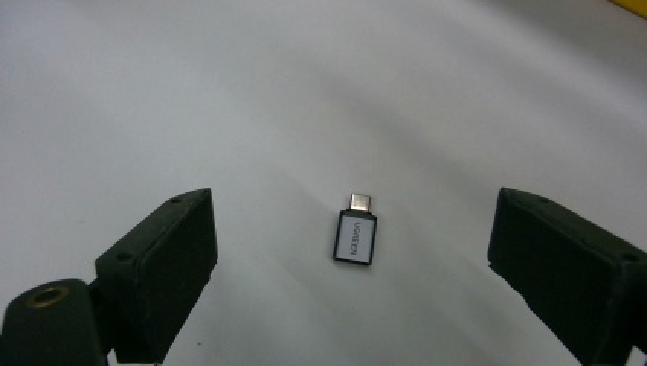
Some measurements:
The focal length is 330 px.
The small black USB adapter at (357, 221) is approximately 1.3 cm in width.
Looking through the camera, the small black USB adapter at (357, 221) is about 12.6 cm away.
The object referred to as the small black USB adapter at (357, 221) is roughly 2.6 cm long.
